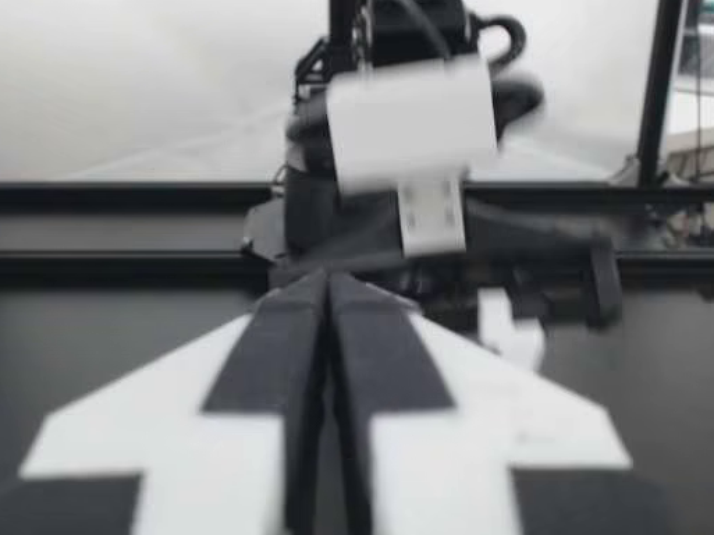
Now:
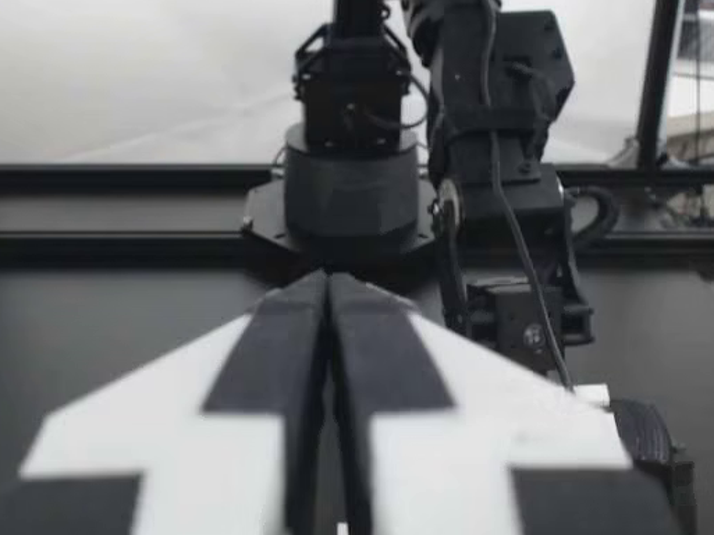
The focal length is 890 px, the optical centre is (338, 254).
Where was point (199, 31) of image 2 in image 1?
[199, 48]
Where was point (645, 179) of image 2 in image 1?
[645, 196]
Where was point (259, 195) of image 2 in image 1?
[259, 214]
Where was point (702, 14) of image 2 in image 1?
[702, 29]
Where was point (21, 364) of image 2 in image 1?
[20, 387]
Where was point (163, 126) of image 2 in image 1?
[163, 143]
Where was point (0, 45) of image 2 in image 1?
[0, 63]
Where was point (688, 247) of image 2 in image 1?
[689, 266]
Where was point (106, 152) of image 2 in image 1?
[106, 169]
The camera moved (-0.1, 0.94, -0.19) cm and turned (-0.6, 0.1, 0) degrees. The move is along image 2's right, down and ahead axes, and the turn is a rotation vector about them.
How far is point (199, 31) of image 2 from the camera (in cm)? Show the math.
In image 1: (199, 48)
Lens distortion: small
Corrected for the turn = (199, 48) rotated by (0.6, -0.1, 0) degrees = (197, 38)
Shift in y = 38 - 31 = 7 px, too small to triangulate
Depth by eye: about 98.3 cm
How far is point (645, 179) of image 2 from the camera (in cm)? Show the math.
In image 1: (645, 196)
Lens distortion: small
Corrected for the turn = (645, 196) rotated by (0.6, -0.1, 0) degrees = (643, 187)
Shift in y = 187 - 179 = 8 px, too small to triangulate
Depth by eye: about 91.3 cm
